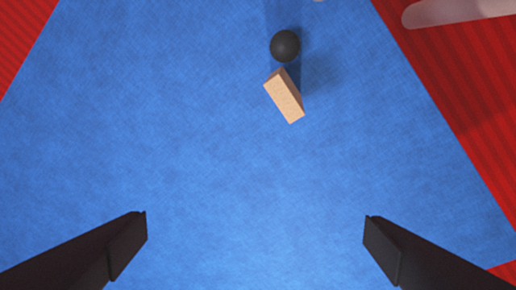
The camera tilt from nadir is 24 deg.
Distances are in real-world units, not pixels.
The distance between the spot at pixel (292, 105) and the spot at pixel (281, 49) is 13 centimeters.
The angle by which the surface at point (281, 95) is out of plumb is 90 deg.
